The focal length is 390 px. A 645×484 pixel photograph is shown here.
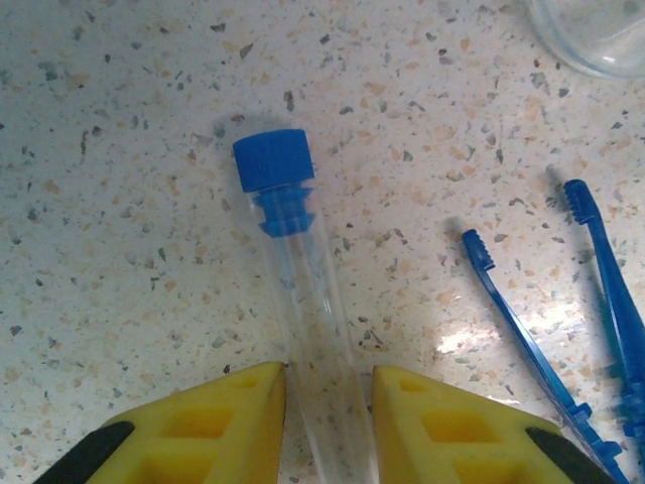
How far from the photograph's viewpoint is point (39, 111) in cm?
8.8

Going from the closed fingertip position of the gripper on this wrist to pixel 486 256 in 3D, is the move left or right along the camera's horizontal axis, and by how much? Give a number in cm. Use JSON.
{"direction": "right", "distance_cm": 3.5}

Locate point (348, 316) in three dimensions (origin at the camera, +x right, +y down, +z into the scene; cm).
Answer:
(0.6, 1.8, 9.3)

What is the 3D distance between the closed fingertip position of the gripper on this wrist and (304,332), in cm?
1.4

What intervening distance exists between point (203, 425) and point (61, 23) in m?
0.090

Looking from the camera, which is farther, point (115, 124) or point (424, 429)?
point (115, 124)

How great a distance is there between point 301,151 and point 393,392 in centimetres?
5.2

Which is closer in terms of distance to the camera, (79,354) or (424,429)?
(424,429)

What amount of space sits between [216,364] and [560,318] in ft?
0.273

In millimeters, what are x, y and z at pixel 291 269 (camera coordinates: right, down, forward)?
(-7, 7, 92)

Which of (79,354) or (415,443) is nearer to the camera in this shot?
(415,443)

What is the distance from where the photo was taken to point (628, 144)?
8.7cm

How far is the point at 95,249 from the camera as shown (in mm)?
92

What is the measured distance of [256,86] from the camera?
0.284 feet

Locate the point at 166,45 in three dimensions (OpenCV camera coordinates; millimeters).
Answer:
(-34, -43, 86)

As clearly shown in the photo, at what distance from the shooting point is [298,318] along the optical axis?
93 millimetres

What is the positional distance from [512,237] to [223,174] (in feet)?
0.222

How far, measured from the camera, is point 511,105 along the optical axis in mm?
86

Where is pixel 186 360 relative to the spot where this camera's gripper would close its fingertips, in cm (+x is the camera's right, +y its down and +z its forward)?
(-3.4, -0.5, 0.2)

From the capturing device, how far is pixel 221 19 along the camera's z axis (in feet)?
0.278

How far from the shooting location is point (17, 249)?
0.303 ft

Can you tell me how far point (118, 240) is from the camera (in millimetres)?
92

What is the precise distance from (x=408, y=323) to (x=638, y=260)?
5.5 cm

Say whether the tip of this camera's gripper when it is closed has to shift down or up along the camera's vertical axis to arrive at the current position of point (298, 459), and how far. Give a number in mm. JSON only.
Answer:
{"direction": "down", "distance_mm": 21}

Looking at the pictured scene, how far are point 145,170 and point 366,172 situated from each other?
0.165 feet
